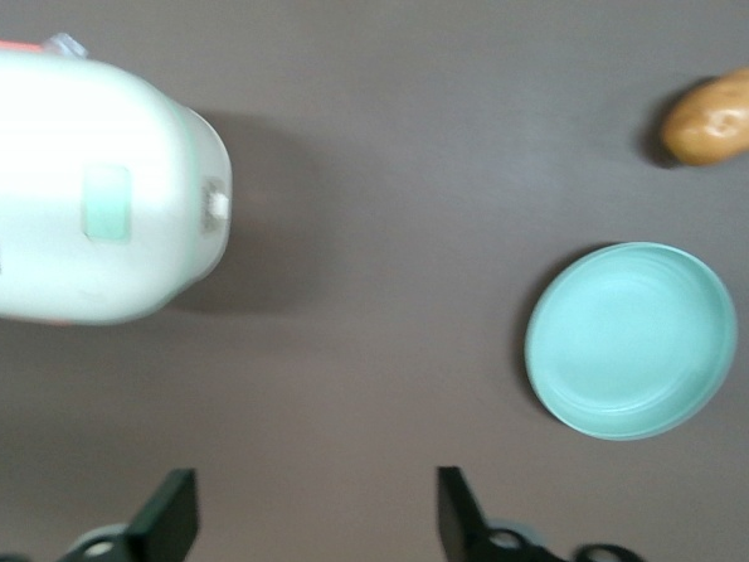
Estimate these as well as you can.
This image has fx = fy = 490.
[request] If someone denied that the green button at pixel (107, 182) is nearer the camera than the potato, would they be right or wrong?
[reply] Wrong
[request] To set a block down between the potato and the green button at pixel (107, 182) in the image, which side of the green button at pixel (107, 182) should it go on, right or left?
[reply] Right
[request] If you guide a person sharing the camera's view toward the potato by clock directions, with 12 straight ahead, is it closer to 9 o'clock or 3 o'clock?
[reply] 3 o'clock
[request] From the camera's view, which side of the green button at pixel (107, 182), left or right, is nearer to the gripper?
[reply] Right
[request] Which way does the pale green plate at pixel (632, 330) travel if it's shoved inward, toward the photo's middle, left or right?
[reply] Left
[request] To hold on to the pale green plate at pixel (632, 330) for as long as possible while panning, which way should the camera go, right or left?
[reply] Right
